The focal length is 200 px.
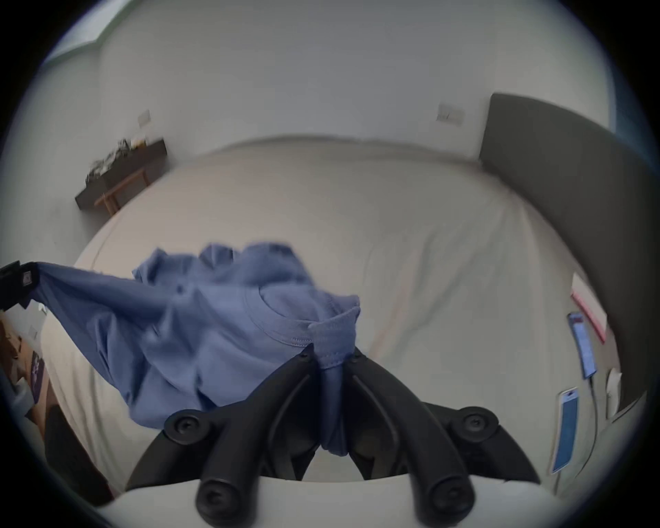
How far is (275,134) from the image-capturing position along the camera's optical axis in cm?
100.5

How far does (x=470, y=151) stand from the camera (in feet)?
2.986

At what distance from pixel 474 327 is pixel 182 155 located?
1842mm

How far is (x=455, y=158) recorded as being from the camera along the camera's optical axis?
2.791 ft

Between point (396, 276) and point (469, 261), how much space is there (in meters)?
0.162

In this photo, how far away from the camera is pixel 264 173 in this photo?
607 mm

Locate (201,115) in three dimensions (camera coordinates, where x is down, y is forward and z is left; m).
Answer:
(-1.002, 0.871, 0.860)

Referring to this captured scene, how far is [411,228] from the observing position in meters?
0.371

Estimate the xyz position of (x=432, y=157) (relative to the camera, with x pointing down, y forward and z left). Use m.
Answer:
(-0.536, 0.795, -0.516)

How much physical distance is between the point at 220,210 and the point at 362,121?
3.136 ft

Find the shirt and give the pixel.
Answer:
(222, 328)

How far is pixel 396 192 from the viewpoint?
483 millimetres

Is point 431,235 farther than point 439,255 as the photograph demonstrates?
Yes

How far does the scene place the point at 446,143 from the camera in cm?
92.2

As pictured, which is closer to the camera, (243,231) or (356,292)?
(356,292)

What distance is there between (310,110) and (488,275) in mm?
1167

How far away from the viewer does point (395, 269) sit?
0.978ft
